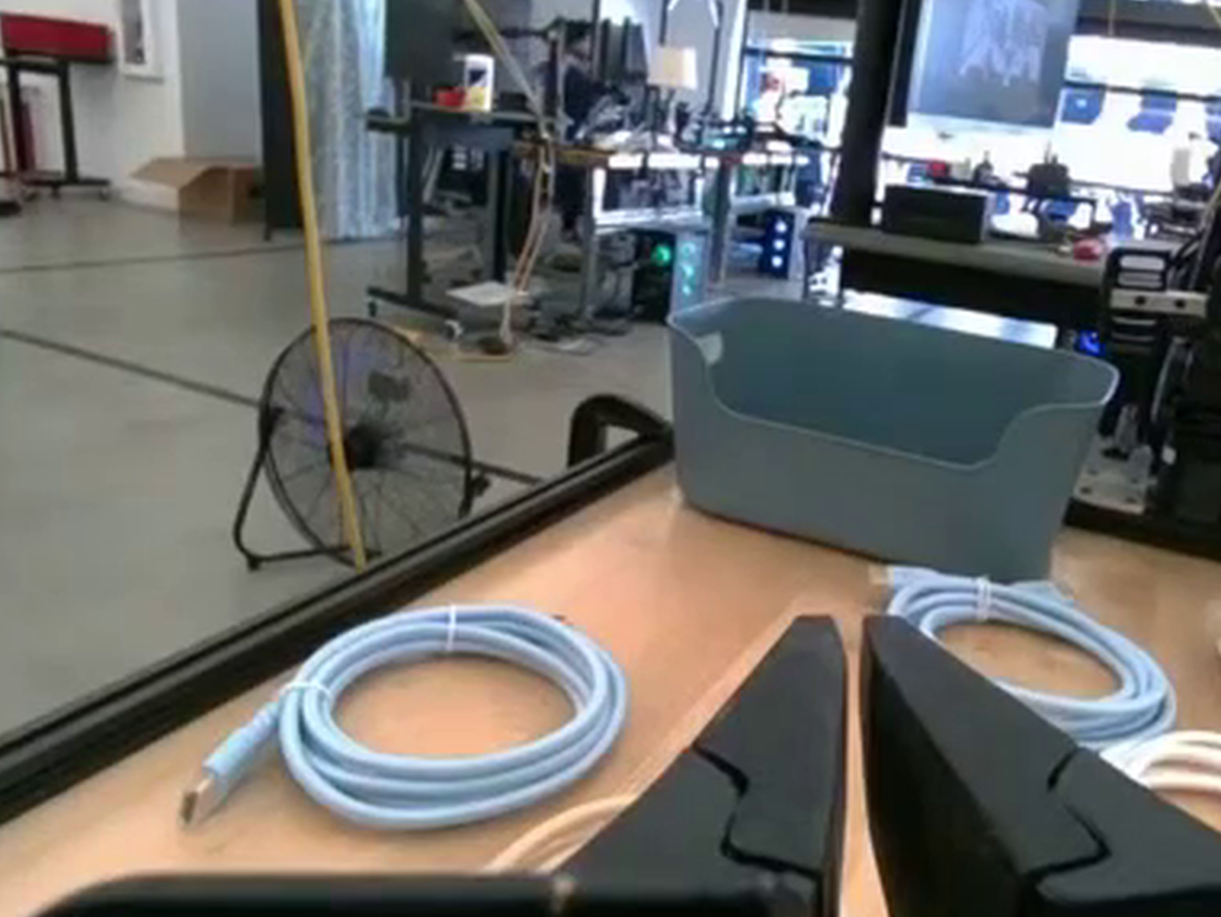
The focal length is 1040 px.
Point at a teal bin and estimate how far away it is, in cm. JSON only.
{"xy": [799, 437], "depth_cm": 61.5}
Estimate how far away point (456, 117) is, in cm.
416.9
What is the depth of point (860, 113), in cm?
107.4
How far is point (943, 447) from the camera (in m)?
0.748
